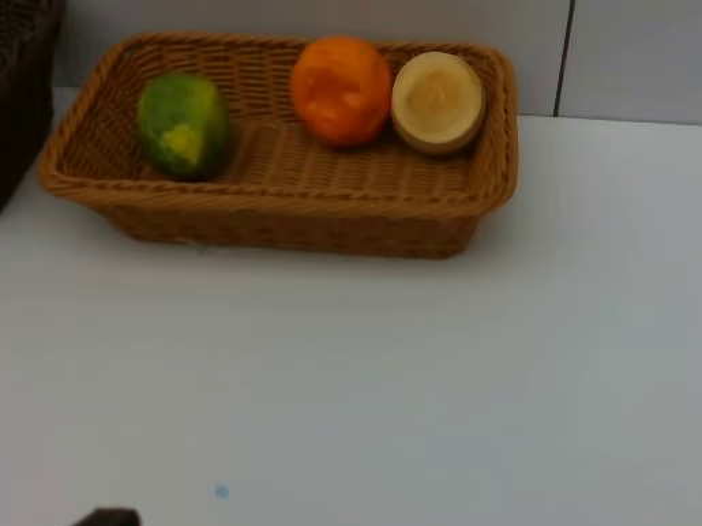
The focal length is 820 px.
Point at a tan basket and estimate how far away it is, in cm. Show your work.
Location: (282, 220)
Edge pixels: (52, 133), (518, 154)
Size in pixels = √((518 - 52)² + (154 - 133)²) = 466 px
Real size ≈ 29.3 cm
Depth = focal length × real size / size in pixels = 820 × 29.3 / 466 = 51.6 cm
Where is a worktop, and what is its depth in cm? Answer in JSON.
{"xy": [535, 409], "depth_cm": 45.9}
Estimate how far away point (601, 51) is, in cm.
60.5
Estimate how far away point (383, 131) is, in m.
0.628
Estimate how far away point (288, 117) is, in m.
0.638
